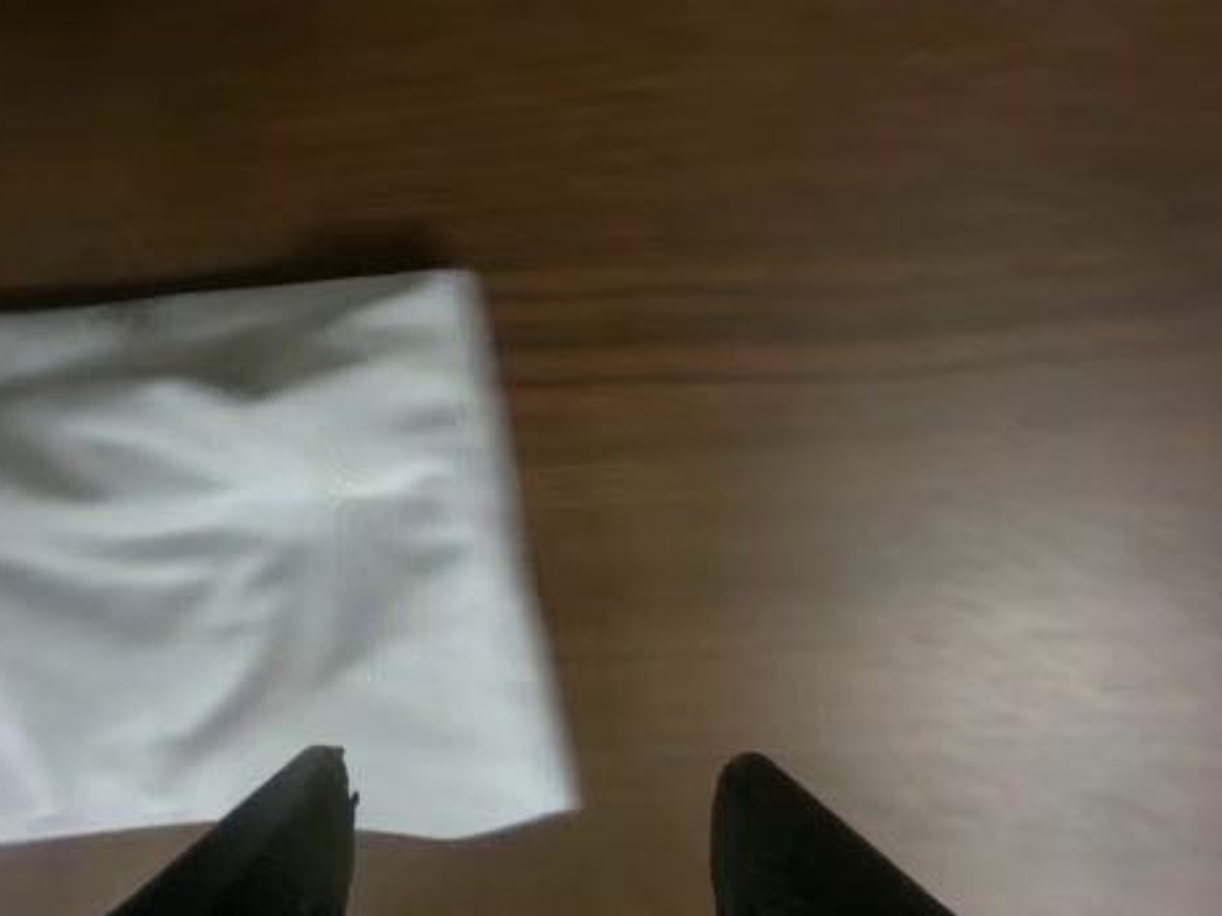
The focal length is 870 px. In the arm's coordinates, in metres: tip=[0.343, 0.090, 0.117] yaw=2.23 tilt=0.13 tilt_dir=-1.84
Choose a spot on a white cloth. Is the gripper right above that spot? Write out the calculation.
White cloth: at (102, 544)
Spot straight below the gripper: (573, 457)
Offset right in the picture: about -0.127 m
Offset up in the picture: about -0.029 m
Picture right, in the arm's axes = (cos(yaw), sin(yaw)) = (cos(2.23), sin(2.23)) = (-0.612, 0.790)
Picture up, in the arm's axes = (-sin(yaw), cos(yaw)) = (-0.790, -0.612)
Move = offset right * picture right + offset up * picture up = -0.127 * (-0.612, 0.790) + (-0.029) * (-0.790, -0.612) = (0.101, -0.083) m
Target = tip + move = (0.343, 0.090) + (0.101, -0.083) = (0.444, 0.007) m
Distance to move = sqrt(0.101^2 + (-0.083)^2) = 0.131 m
Lined up (within 0.02 m)? 0.131 >= 0.02, so no
